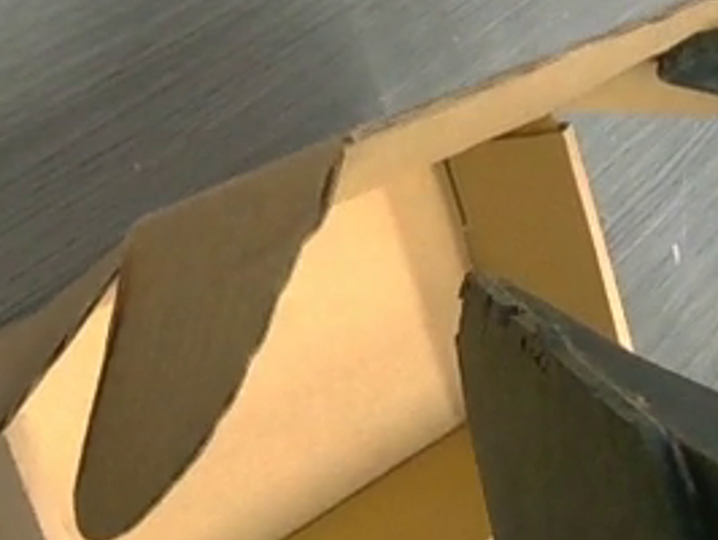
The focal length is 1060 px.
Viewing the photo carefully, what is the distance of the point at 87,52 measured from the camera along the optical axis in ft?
0.907

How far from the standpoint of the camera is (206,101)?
1.001ft

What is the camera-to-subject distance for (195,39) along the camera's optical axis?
302mm

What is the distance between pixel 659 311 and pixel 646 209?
44 millimetres

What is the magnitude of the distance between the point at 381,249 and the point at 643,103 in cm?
9.1

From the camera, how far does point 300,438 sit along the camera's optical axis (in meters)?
0.319

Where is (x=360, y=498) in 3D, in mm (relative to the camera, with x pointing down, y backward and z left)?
(68, -332, 1)

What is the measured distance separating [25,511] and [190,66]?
138 millimetres

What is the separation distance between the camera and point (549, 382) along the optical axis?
11.1 cm

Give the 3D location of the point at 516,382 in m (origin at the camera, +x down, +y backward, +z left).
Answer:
(0.012, -0.123, -0.017)

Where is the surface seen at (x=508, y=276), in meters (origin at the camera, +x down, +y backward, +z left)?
(0.001, -0.356, -0.048)

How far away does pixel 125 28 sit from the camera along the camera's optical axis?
0.285 metres

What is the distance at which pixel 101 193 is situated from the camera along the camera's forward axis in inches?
11.03

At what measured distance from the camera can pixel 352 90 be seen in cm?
34.7

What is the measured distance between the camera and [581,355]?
10.9cm

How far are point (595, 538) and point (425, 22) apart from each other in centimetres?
29.3
